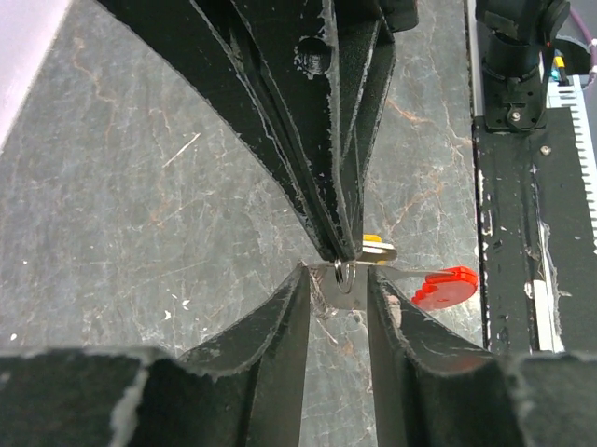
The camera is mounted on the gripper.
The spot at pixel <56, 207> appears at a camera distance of 60 centimeters.
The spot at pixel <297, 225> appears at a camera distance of 49 centimeters.
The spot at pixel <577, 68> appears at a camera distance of 47 centimeters.
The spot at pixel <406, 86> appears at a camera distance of 53 centimeters.
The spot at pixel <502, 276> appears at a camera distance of 40 centimeters.
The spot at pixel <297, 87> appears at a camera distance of 10 centimeters.
